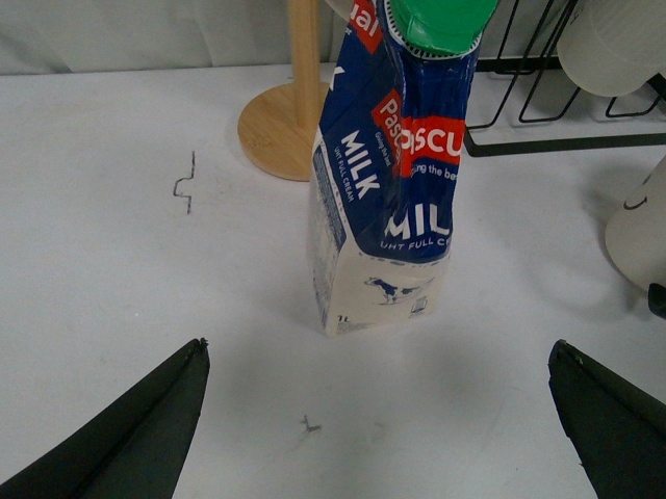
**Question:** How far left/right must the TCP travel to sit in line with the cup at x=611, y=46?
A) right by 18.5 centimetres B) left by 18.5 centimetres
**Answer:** A

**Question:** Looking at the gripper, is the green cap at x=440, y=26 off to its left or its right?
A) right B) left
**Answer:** A

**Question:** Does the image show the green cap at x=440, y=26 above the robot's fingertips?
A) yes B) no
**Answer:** A

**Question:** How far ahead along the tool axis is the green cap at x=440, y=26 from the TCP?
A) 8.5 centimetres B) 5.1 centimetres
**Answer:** B

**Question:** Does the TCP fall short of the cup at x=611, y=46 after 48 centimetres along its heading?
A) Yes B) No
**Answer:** B

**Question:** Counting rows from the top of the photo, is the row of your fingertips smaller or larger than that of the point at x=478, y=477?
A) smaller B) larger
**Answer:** A

